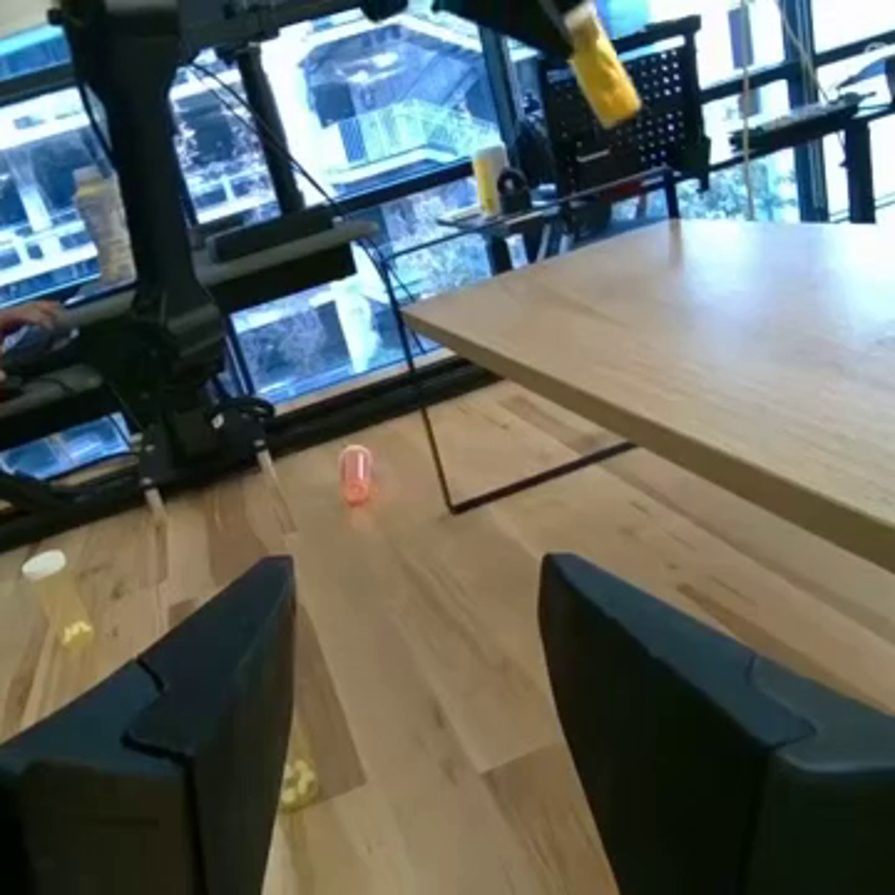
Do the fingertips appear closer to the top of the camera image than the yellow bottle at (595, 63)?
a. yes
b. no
b
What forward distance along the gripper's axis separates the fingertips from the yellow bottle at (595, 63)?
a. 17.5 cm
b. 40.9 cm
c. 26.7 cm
b
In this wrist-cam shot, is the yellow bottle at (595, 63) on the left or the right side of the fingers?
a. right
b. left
a
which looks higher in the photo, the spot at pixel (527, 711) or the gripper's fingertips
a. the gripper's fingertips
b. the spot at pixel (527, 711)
a
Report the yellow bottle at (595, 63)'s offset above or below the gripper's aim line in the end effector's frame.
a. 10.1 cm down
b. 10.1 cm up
b
